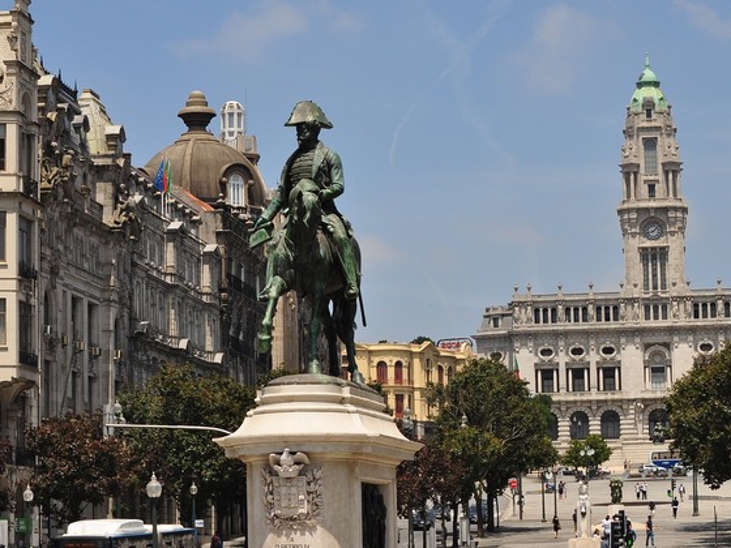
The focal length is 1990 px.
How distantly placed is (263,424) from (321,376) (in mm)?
1010

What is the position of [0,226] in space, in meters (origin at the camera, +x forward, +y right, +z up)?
(77.66, -14.22, 1.86)

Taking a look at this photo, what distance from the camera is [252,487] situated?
2624 cm

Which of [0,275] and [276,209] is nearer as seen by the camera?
[276,209]

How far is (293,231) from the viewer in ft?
88.9

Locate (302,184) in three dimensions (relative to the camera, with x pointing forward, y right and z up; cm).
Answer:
(2712, -86, 122)

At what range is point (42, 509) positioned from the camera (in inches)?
2926

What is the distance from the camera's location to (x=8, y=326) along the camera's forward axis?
7722 cm

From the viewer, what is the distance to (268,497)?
85.1 ft

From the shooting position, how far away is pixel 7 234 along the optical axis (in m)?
77.7

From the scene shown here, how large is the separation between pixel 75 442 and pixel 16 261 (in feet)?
30.9

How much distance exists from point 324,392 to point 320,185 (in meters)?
3.16

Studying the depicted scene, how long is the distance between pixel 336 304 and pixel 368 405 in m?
1.79

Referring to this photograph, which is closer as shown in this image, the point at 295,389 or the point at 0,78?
the point at 295,389

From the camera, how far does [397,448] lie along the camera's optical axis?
27.3 meters

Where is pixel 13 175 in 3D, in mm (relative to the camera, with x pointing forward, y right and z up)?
(77220, -13638, 3821)

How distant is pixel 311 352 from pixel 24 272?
53.6m

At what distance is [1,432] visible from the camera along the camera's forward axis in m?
77.9

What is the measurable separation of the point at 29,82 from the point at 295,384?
55637 millimetres

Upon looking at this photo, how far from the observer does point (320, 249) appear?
27196mm

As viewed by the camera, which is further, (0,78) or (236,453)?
(0,78)
